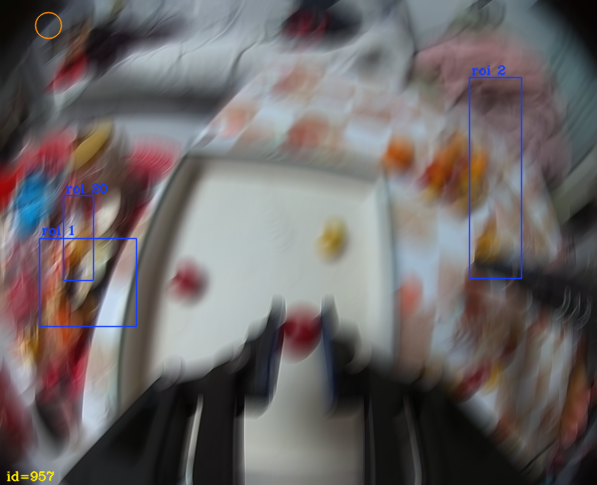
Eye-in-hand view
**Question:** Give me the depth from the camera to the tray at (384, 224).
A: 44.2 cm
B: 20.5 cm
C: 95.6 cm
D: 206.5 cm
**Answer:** B

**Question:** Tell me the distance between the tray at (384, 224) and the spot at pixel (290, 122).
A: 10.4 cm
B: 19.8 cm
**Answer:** B

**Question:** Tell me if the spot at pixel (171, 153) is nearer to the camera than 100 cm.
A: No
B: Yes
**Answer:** B

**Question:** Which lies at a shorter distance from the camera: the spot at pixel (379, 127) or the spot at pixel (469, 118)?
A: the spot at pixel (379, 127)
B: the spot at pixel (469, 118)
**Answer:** A

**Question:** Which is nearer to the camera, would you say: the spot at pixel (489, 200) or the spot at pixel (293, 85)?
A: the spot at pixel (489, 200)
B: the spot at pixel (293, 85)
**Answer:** A

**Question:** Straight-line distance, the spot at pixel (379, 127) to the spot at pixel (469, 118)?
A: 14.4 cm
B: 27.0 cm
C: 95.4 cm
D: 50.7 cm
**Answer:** D

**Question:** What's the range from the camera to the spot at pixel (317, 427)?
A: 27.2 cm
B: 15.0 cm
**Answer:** B

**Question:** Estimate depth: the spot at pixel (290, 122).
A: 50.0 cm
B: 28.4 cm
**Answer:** B

